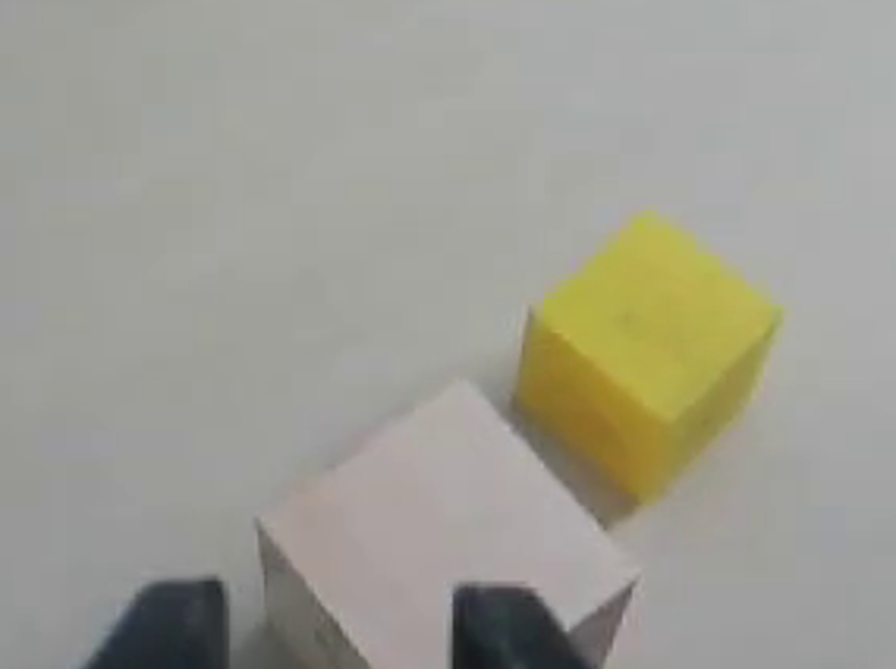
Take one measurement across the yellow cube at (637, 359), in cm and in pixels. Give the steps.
True span ≈ 8.1 cm
Endpoints: (570, 444), (715, 262)
Span in pixels = √((715 − 570)² + (444 − 262)²) = 233 px
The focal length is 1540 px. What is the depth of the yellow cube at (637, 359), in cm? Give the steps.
Depth = focal length × true span / span in pixels = 1540 × 8.1 / 233 = 53.5 cm
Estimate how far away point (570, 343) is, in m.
0.505
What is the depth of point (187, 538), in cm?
53.4
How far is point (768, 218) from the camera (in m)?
0.606
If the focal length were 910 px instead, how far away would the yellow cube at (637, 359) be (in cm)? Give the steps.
Depth = focal length × true span / span in pixels = 910 × 8.1 / 233 = 31.6 cm
